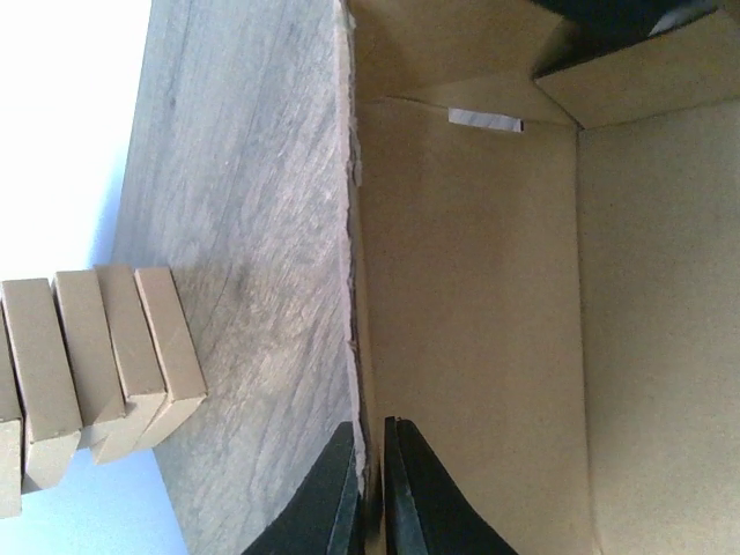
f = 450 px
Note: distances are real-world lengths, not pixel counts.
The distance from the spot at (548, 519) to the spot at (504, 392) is 4.8 centimetres.
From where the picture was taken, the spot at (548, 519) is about 14.7 centimetres away.
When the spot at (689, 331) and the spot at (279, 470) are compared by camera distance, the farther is the spot at (279, 470).
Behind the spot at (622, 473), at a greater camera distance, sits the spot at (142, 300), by 26.7 centimetres.
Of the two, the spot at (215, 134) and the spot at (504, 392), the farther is the spot at (215, 134).
